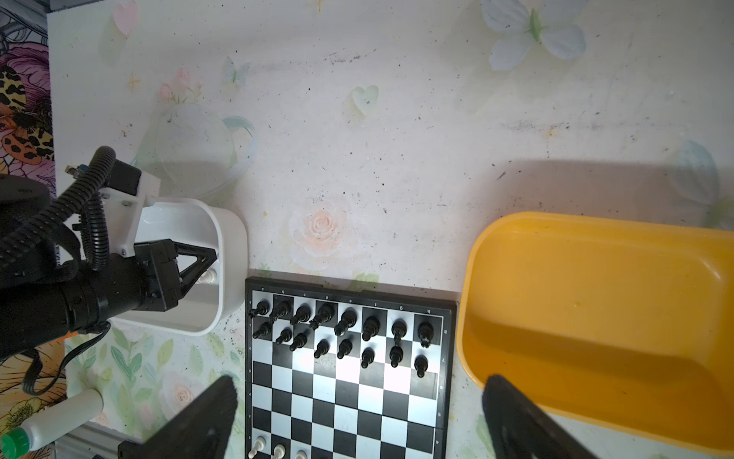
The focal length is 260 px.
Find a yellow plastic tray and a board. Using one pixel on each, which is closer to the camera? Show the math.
Yellow plastic tray: pixel (597, 311), depth ≈ 26.7 cm
Board: pixel (330, 408), depth ≈ 34.1 cm
Comparison: 26.7 < 34.1
Closer to the camera: yellow plastic tray
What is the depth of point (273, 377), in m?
0.361
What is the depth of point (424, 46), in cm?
29.6
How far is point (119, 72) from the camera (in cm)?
41.8
